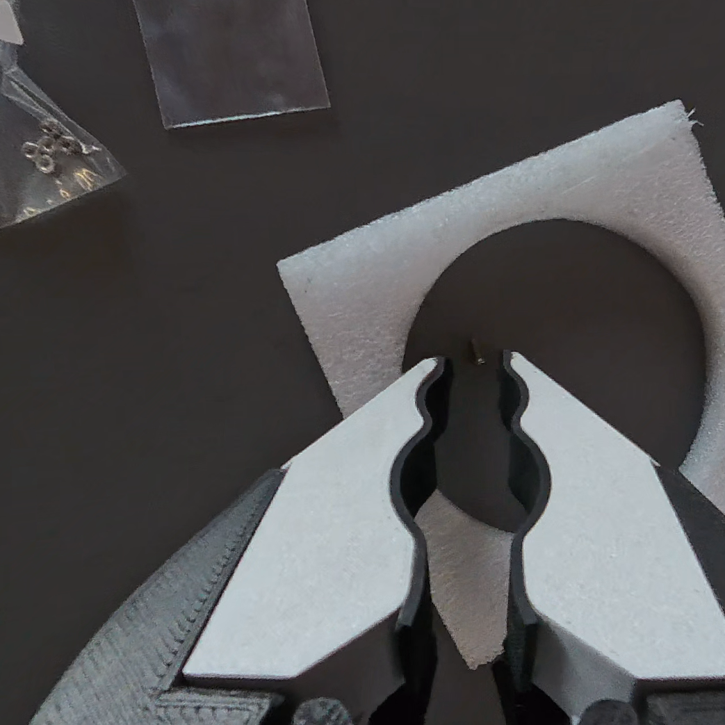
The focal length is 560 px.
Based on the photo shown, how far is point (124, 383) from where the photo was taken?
0.516 feet

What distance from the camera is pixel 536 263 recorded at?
155mm

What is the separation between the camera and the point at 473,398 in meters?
0.154

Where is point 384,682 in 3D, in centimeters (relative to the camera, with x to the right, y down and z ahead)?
(0.4, 4.2, 7.0)

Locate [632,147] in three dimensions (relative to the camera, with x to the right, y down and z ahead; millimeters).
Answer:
(77, -59, 149)

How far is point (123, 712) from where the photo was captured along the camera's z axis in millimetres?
65

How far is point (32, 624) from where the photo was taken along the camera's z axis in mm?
155

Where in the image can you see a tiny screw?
[476,349]

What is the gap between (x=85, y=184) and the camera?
0.159 meters

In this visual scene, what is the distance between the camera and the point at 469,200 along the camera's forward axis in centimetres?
14.7

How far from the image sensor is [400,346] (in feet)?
0.487
